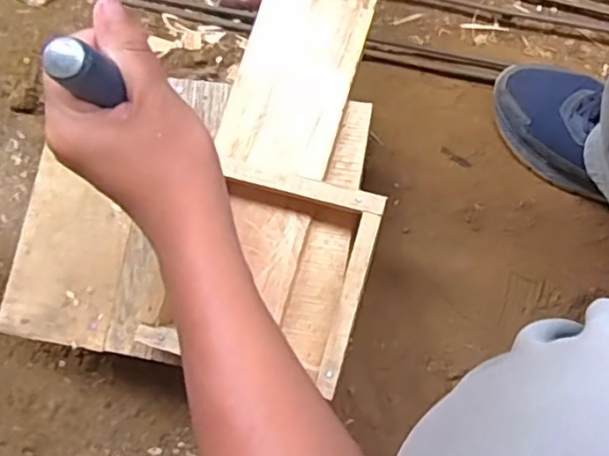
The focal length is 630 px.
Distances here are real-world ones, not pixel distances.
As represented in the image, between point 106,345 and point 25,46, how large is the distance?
344 mm

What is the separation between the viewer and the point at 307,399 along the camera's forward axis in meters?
0.304

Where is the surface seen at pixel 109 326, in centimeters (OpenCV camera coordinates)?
(-14.9, 7.5, 52.9)

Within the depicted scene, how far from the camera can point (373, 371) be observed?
1.950 feet

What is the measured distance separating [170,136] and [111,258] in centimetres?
22.2

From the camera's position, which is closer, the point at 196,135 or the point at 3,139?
the point at 196,135

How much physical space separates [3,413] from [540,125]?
57.0 centimetres

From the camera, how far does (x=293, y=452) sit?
28.4 cm

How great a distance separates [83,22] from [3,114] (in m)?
0.132

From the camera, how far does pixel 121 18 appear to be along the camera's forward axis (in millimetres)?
336

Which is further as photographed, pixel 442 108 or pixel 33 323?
pixel 442 108

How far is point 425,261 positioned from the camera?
58.3cm

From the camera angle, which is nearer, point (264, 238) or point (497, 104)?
point (264, 238)

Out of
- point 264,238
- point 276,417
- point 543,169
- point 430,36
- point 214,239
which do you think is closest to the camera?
point 276,417

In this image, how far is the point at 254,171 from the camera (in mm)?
491

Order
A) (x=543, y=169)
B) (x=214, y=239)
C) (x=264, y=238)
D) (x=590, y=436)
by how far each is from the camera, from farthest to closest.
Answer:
(x=543, y=169)
(x=264, y=238)
(x=214, y=239)
(x=590, y=436)

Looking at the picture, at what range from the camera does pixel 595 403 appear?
152mm

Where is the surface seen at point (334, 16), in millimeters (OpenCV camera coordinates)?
(26, -182, 530)

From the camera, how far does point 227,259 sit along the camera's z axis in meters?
0.338

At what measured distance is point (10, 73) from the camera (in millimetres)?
662

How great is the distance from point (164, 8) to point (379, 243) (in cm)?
36.8

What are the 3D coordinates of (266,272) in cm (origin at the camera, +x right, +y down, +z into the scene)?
(-2.8, 3.4, 51.4)

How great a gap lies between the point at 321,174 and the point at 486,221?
0.599 ft
